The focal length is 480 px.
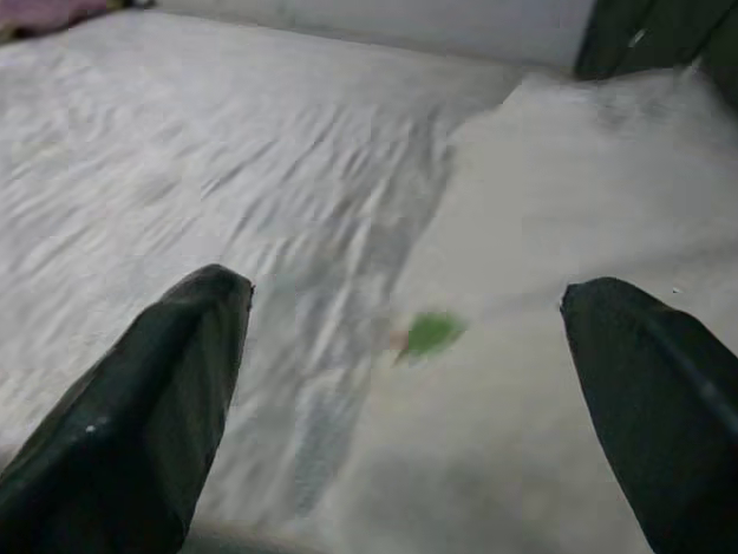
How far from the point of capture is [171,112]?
79.8 centimetres

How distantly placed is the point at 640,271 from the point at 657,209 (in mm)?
65

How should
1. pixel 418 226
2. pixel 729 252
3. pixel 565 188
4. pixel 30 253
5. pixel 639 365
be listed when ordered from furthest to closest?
pixel 418 226 > pixel 30 253 > pixel 565 188 > pixel 729 252 > pixel 639 365

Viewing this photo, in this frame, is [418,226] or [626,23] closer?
[418,226]

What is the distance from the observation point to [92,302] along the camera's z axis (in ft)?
1.400

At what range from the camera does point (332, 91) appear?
0.964 metres

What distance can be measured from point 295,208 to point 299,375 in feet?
0.860

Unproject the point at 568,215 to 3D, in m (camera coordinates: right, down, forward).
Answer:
(0.136, -0.042, 0.325)

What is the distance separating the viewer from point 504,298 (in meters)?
0.289

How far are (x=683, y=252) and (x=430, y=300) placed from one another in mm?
151

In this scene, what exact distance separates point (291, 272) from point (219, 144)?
0.325m

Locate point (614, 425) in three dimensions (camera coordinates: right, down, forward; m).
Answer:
(0.043, 0.026, 0.084)

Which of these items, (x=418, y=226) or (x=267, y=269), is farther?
(x=418, y=226)

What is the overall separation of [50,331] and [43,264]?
9.9 centimetres

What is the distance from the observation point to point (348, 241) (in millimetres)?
552

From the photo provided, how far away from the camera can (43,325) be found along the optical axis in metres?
0.401

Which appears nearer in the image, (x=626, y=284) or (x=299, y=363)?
(x=626, y=284)

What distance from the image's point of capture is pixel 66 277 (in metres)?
0.451

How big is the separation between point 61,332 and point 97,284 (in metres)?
0.063

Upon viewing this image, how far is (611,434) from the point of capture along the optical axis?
8.5cm

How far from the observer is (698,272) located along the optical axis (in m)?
0.258

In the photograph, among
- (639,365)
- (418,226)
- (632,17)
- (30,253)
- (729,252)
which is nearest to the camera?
(639,365)

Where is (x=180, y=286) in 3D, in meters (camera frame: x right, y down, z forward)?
(-0.034, 0.002, 0.085)
